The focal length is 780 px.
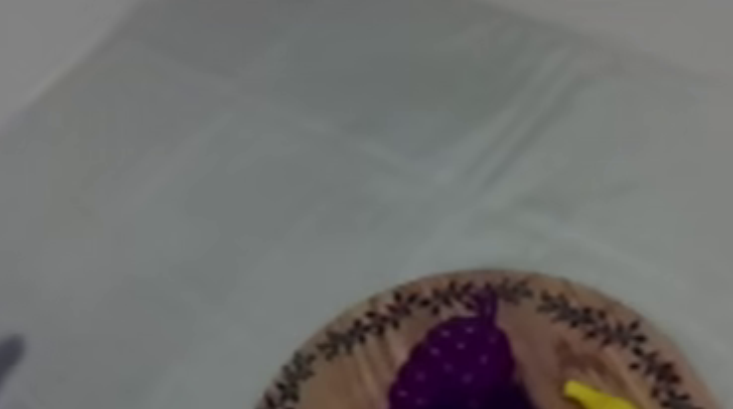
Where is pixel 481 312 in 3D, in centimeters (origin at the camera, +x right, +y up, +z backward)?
(7.9, -7.5, -52.3)

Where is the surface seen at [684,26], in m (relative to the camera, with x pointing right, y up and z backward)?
(0.274, 0.160, -0.624)

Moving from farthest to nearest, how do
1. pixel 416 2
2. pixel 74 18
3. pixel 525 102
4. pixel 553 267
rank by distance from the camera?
pixel 74 18, pixel 416 2, pixel 525 102, pixel 553 267

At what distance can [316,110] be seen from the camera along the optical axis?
70.3 cm

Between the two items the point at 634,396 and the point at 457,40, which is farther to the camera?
the point at 457,40

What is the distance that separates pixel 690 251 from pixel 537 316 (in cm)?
12.9

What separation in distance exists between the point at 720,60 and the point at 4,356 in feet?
2.20

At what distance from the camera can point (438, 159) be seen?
63.4 cm

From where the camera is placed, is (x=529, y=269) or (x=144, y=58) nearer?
(x=529, y=269)

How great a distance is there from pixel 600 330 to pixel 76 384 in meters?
0.40

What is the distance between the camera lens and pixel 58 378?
579mm

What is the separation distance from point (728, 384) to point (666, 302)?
75mm

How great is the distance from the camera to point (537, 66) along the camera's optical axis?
68.4 cm

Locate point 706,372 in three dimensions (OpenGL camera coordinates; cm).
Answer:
(22.3, -11.2, -46.8)

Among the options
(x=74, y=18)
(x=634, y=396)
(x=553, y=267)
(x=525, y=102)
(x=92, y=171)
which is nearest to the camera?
(x=634, y=396)

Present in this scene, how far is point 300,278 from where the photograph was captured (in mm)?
587

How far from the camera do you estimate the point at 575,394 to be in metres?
0.46

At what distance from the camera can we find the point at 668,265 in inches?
20.73

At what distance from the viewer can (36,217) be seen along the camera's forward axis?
700 millimetres

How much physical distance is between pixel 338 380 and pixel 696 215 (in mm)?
293

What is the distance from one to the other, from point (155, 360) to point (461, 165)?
0.947 feet

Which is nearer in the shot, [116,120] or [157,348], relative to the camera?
[157,348]

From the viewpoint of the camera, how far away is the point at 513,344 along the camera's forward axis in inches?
19.91
